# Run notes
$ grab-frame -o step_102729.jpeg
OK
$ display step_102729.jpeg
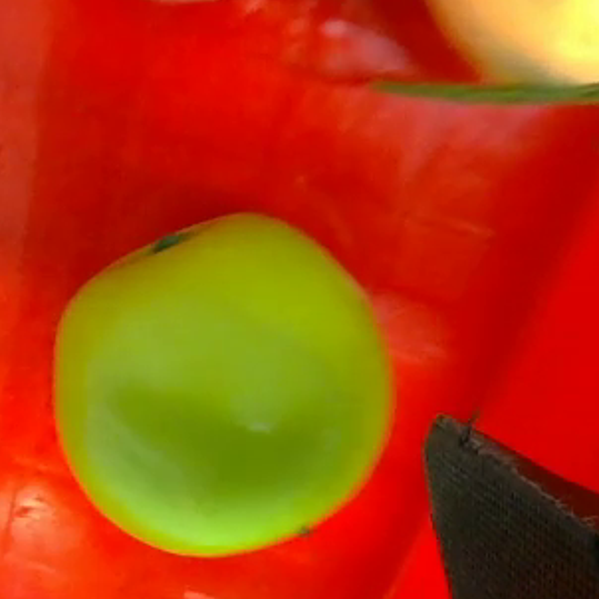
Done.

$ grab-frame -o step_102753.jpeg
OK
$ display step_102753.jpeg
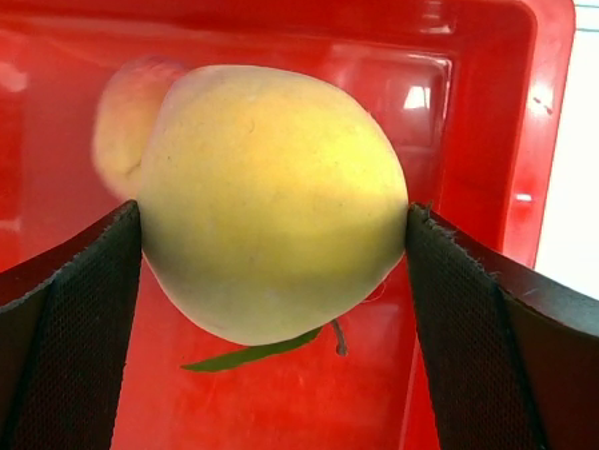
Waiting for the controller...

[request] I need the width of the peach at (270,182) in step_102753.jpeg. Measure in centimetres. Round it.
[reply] roughly 7 cm
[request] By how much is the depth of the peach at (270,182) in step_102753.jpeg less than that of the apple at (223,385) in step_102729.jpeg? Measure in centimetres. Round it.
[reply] 4 cm
